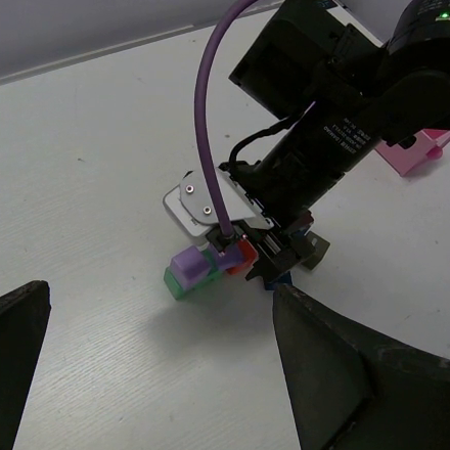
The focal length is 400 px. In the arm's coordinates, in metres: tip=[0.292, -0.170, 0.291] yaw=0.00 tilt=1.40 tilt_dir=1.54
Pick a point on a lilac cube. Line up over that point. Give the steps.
Lilac cube: at (191, 267)
Going straight down, the gripper lands at: (128, 404)
Gap right in the picture ≈ 0.054 m
Gap up in the picture ≈ 0.120 m
Picture right, in the arm's axes = (cos(yaw), sin(yaw)) = (cos(0.00), sin(0.00)) = (1.000, 0.000)
Picture up, in the arm's axes = (-sin(yaw), cos(yaw)) = (0.000, 1.000)
Move = gap right * picture right + gap up * picture up = 0.054 * (1.000, 0.000) + 0.120 * (0.000, 1.000) = (0.054, 0.120) m
Target = tip + move = (0.292, -0.170) + (0.054, 0.120) = (0.346, -0.050) m
Distance to move = sqrt(0.054^2 + 0.120^2) = 0.132 m
Already lined up (within 0.02 m)? 0.132 >= 0.02, so no
